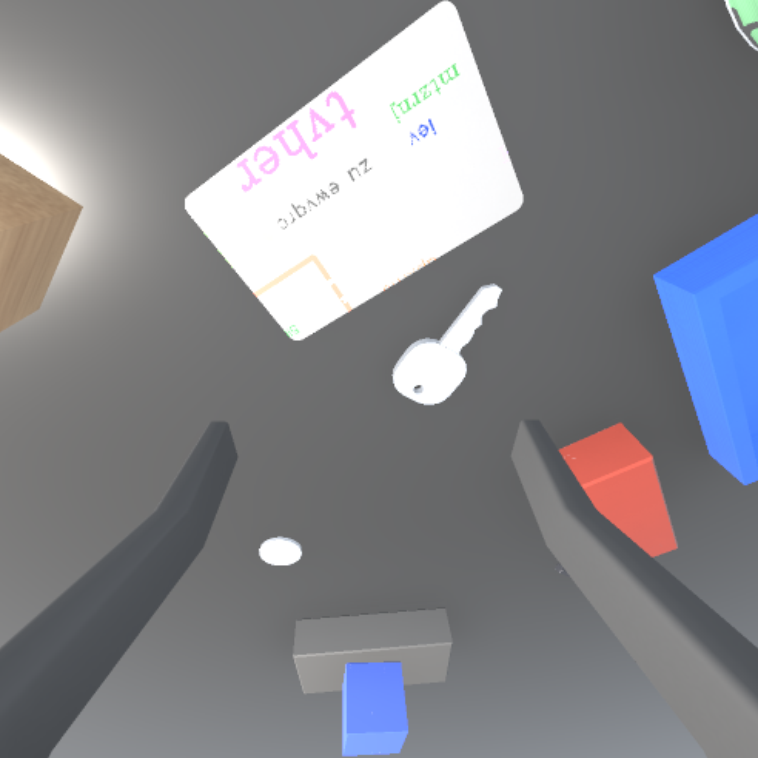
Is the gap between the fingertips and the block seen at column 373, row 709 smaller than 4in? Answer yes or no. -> no
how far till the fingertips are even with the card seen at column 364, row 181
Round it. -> 2in
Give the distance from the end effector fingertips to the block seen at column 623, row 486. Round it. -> 5in
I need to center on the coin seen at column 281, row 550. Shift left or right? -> left
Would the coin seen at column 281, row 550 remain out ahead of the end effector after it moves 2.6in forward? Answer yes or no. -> no
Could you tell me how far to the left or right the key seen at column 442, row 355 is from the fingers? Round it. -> 1in right
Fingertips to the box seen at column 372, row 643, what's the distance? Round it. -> 7in
